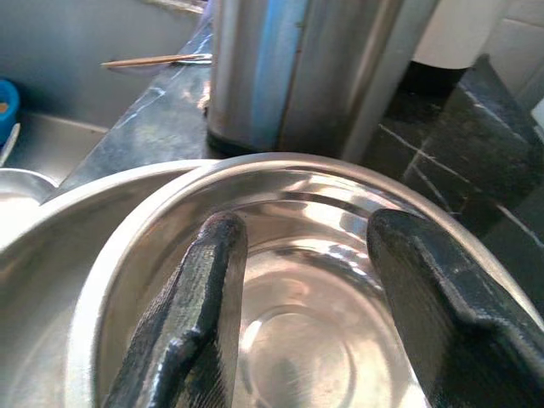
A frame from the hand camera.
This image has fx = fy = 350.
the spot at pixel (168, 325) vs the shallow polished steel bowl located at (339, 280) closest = the spot at pixel (168, 325)
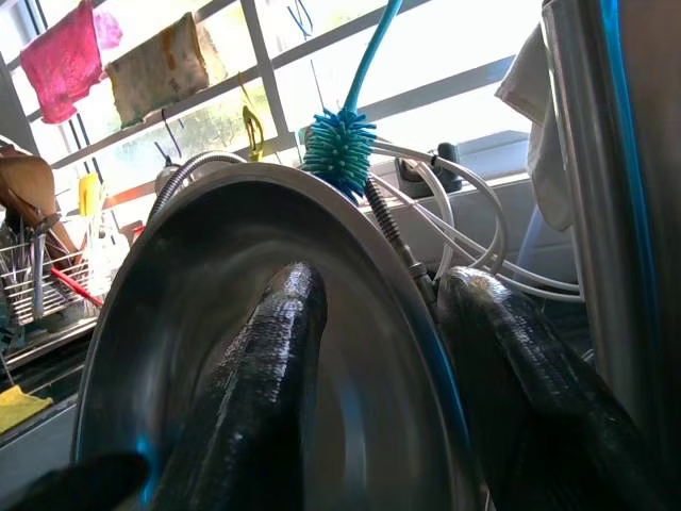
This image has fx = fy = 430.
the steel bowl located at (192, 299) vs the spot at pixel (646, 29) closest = the spot at pixel (646, 29)
